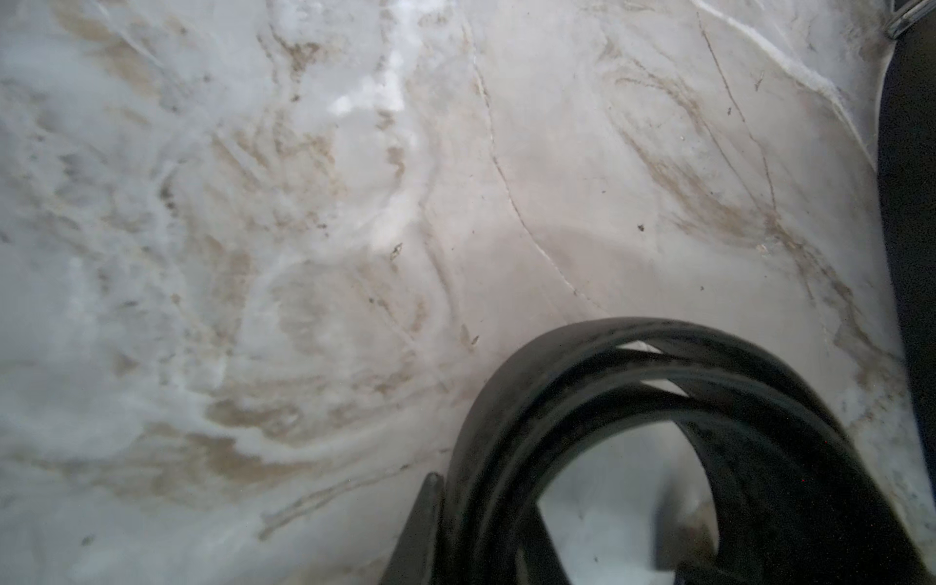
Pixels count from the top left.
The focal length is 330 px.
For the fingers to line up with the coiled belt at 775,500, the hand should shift 0.09 metres right.
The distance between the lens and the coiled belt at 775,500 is 0.10 metres.
